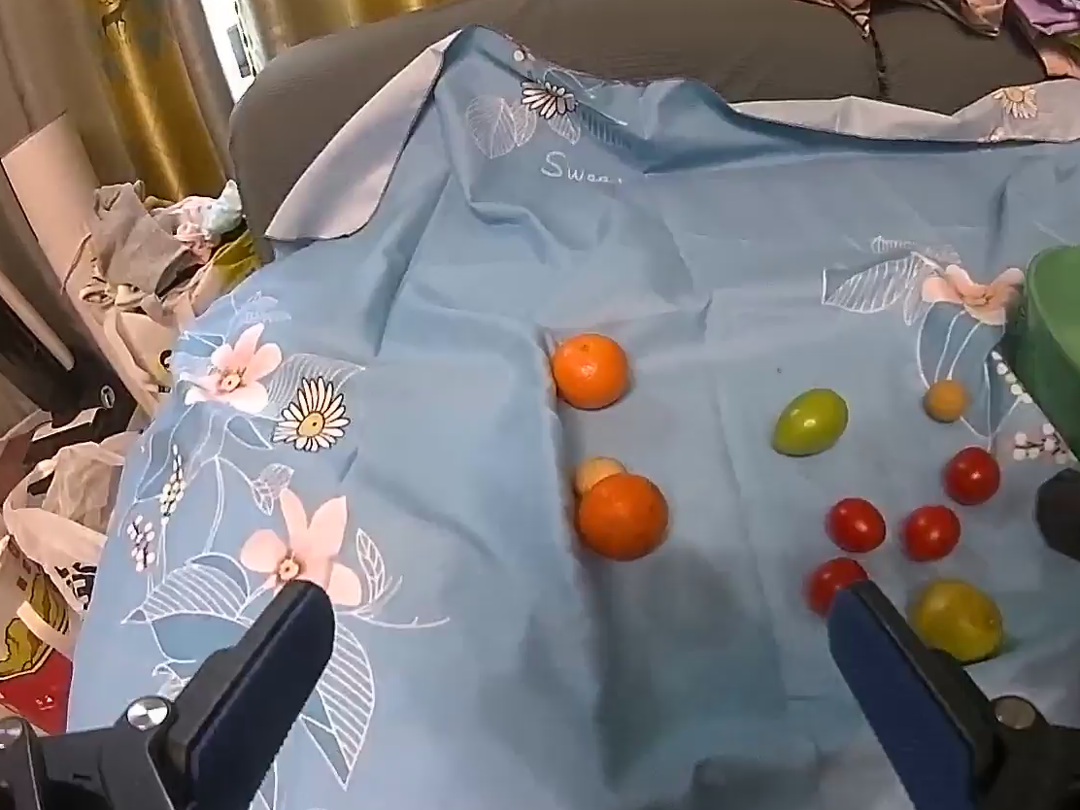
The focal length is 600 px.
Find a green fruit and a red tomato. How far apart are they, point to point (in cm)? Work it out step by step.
Green fruit: pixel (810, 423), depth ≈ 30.2 cm
Red tomato: pixel (854, 524), depth ≈ 26.4 cm
Gap in the image plane ≈ 4.9 cm
Depth gap = 30.2 − 26.4 = 3.8 cm
Distance = √(gap in the image plane² + depth gap²) = √(4.9² + 3.8²) = 6.2 cm
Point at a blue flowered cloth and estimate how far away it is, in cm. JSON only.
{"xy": [562, 792], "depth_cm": 20.1}
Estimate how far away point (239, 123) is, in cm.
53.9
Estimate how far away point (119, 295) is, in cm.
50.6
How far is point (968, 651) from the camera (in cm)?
20.2
